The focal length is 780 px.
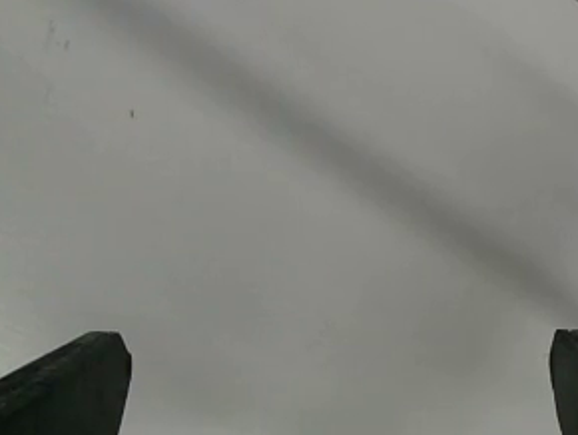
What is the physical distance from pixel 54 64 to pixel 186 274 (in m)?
0.127

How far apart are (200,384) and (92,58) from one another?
0.181 m

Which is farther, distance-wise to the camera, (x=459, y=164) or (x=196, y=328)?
(x=459, y=164)

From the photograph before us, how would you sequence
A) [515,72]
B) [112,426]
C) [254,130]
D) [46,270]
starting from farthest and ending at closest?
[515,72]
[254,130]
[46,270]
[112,426]

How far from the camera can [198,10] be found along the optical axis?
0.463 meters

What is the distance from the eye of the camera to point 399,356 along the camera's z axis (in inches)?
18.19

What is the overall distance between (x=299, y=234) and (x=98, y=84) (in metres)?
0.136

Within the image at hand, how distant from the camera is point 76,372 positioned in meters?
0.129

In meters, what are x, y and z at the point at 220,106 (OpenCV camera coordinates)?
(-0.038, -0.062, 0.454)

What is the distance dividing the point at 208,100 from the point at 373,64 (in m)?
0.119

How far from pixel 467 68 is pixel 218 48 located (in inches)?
7.17

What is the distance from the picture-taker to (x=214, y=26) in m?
0.465

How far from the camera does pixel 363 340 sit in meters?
0.454

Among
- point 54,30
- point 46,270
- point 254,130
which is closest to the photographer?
point 46,270

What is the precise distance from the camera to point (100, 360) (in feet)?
0.465

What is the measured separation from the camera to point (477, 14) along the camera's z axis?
1.827 feet

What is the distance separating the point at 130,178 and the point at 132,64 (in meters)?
0.065

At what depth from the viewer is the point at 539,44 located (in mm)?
578

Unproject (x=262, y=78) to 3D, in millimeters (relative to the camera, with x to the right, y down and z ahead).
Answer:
(-15, -81, 470)

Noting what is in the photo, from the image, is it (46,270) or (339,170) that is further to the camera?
(339,170)

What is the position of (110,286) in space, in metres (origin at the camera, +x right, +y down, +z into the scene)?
(-0.089, 0.035, 0.403)

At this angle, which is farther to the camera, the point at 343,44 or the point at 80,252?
the point at 343,44

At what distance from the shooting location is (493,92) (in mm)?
546
